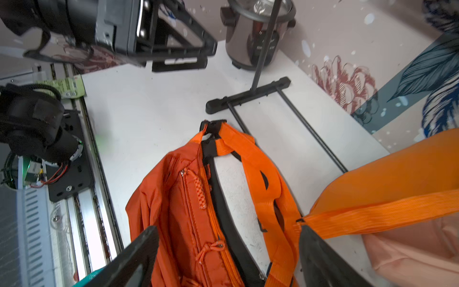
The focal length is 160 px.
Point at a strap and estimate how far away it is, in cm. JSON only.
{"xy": [380, 217], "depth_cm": 17.5}
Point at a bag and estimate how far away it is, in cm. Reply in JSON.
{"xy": [177, 199], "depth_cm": 30.8}
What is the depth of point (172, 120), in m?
0.44
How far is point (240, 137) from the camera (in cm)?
38.2
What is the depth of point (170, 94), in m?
0.49
